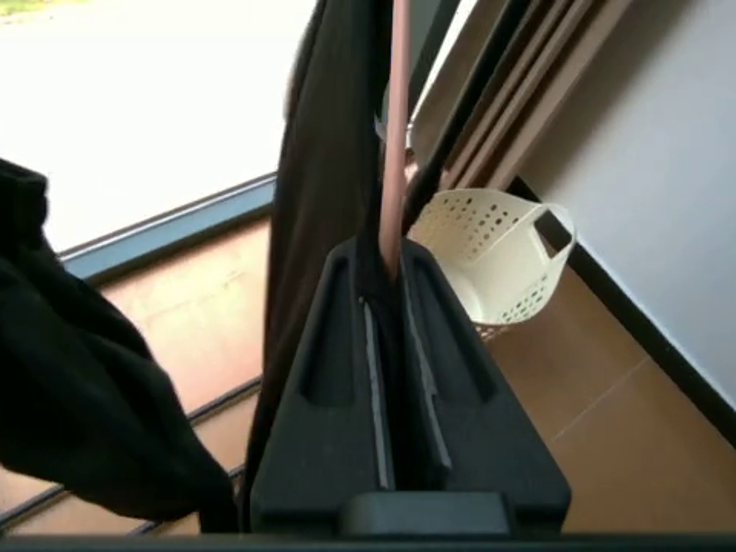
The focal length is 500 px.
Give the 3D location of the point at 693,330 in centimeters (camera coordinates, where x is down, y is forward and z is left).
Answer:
(14.8, 138.8, -88.0)

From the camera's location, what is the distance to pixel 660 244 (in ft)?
4.458

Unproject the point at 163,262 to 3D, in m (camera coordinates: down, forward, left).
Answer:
(-0.035, 1.304, 0.547)

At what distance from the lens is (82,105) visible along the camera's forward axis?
1.210m

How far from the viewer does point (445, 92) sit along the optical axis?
1.352m

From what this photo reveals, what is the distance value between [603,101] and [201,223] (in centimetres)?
110.9

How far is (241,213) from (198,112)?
0.292m

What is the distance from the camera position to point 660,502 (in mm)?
1302

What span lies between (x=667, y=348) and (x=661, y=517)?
0.455m

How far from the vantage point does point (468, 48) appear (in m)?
1.254

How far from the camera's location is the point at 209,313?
1263mm

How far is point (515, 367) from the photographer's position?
140.2cm

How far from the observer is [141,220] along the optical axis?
4.681ft

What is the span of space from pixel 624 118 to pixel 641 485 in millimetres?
942

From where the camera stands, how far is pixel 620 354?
150.5 cm

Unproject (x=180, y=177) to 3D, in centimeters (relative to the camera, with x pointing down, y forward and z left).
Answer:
(-28.5, 141.2, 54.3)

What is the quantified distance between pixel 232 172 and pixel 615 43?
1061mm

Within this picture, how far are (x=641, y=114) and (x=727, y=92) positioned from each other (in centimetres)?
18.3
